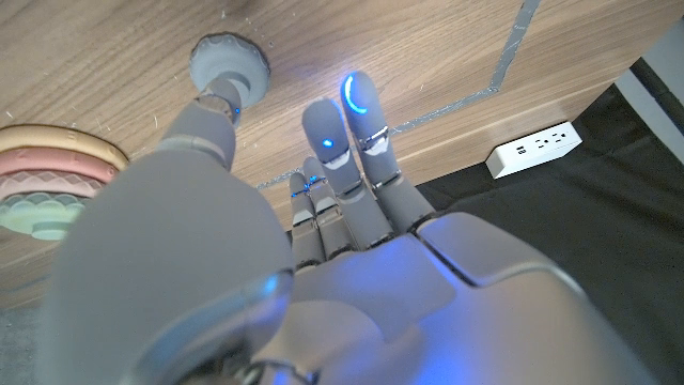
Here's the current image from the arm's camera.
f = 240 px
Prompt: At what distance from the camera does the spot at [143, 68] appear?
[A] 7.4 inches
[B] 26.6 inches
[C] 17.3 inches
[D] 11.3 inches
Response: A

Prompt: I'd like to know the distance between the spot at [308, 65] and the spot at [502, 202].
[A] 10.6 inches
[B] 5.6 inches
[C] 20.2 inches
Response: C

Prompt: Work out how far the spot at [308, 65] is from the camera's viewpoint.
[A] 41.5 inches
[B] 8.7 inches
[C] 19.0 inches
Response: B

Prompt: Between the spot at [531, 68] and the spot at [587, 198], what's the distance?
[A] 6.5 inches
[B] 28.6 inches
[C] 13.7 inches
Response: C

